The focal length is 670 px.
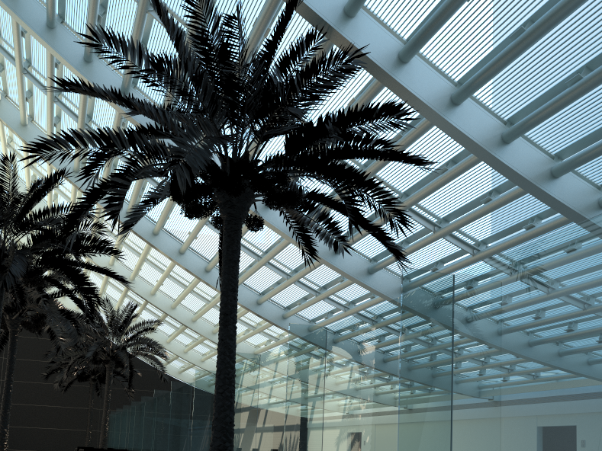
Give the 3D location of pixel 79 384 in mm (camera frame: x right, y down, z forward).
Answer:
(-12326, 8665, 35768)

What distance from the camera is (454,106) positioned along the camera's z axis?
400 inches

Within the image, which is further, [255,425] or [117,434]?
[117,434]

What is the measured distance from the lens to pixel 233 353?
332 inches

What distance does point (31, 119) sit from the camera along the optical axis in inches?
802

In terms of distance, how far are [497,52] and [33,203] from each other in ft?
29.7

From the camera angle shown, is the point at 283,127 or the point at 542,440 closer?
the point at 542,440

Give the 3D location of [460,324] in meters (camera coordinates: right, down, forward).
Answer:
(1.36, 0.83, 5.67)

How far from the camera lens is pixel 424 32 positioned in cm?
946

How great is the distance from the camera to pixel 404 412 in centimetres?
536

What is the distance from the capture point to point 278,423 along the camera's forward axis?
9.60m

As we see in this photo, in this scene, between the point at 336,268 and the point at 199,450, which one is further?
the point at 336,268

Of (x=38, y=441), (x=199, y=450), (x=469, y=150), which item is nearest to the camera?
(x=469, y=150)

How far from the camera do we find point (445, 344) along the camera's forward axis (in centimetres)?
569

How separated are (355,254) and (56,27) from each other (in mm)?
7989

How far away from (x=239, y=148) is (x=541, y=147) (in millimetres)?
4717

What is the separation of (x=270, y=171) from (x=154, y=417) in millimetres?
11491

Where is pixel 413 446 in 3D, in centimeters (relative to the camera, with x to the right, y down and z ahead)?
(94, 181, 530)

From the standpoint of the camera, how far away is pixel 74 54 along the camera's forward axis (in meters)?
14.9

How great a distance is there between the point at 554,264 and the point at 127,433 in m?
24.0

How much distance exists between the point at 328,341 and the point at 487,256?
5919mm

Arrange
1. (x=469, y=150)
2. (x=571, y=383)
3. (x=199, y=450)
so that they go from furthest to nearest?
(x=199, y=450)
(x=469, y=150)
(x=571, y=383)

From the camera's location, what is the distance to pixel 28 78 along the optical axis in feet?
57.9
